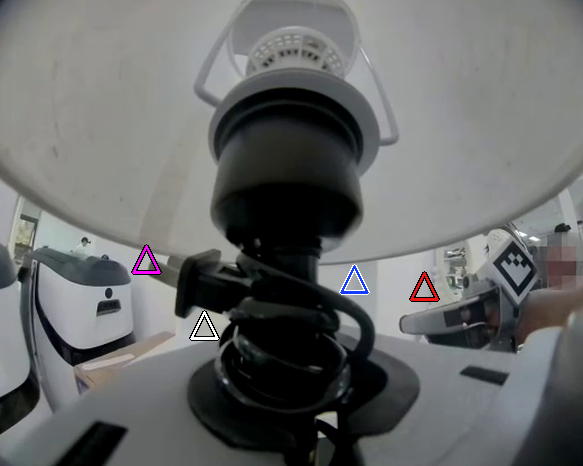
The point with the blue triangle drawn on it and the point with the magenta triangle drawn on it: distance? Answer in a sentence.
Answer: The point with the magenta triangle drawn on it lies at a distance from the point with the blue triangle drawn on it of about 143.1 cm.
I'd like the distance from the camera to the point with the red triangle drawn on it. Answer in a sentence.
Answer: The estimated depth of the point with the red triangle drawn on it from the camera is 109.1 cm.
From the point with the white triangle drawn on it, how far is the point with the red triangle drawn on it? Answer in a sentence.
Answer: The actual distance between the point with the white triangle drawn on it and the point with the red triangle drawn on it is close to 160.9 cm.
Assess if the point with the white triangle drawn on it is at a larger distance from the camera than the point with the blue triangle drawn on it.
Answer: Nope
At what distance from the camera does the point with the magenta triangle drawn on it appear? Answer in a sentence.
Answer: From where the picture was taken, the point with the magenta triangle drawn on it is about 96.7 cm away.
